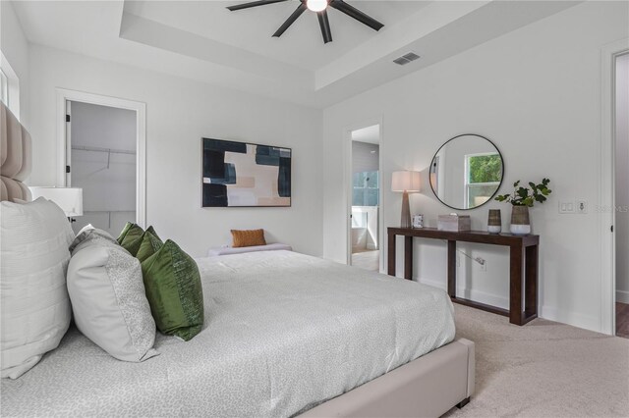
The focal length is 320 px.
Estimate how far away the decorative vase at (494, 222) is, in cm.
316.8
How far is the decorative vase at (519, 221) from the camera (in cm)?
295.1
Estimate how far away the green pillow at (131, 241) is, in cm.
185.8
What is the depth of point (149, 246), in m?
1.574
